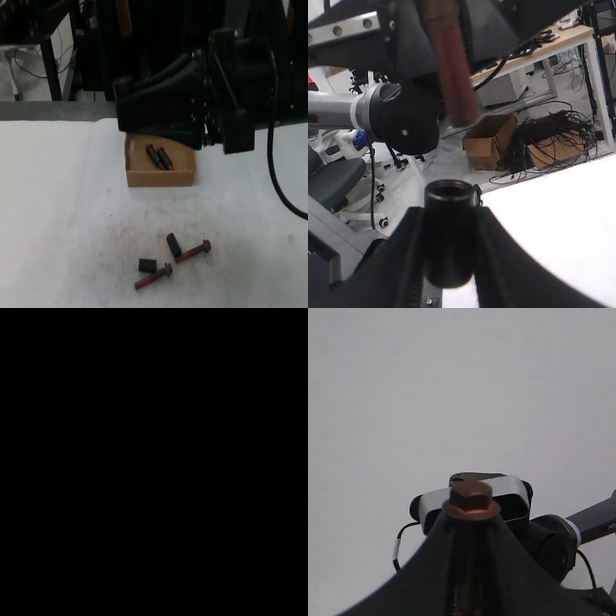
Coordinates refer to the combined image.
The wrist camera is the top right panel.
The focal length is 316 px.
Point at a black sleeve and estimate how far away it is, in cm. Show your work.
Pixel: (450, 249)
Edges: (449, 288), (453, 179)
Apparent size = √((453 - 449)² + (288 - 179)²) = 109 px
Real size ≈ 3.6 cm
Depth = focal length · real size / apparent size = 316 · 3.6 / 109 = 10.4 cm
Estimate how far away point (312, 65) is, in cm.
15.9
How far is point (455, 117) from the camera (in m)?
0.089
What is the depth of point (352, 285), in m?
0.068
